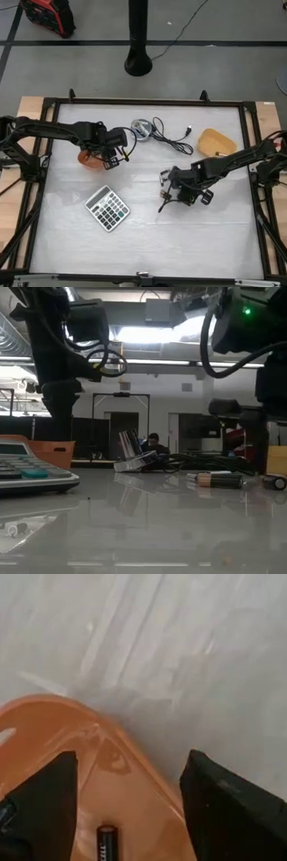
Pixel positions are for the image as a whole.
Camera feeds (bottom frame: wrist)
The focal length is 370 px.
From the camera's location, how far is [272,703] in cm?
17.0

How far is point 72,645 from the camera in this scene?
18.0 cm

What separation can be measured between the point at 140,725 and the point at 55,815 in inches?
4.19

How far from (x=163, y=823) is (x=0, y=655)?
4.63 inches

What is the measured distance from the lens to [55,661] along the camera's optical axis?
0.598 ft

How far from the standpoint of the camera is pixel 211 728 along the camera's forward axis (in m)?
0.17

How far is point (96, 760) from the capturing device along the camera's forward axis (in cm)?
17.8

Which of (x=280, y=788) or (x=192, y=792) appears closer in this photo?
(x=192, y=792)

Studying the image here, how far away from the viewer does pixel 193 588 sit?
6.68 inches

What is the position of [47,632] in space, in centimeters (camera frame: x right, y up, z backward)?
(-4.8, 4.3, -18.1)

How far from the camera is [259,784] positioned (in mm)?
173

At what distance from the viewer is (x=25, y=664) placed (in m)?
0.18

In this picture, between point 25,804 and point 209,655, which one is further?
point 209,655

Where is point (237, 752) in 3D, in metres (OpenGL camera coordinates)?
(0.040, -0.015, -0.174)

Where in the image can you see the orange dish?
(0, 766)

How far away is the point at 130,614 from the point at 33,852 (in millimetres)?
136

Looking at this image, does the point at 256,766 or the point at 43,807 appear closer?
the point at 43,807

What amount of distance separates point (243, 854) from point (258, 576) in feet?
0.43
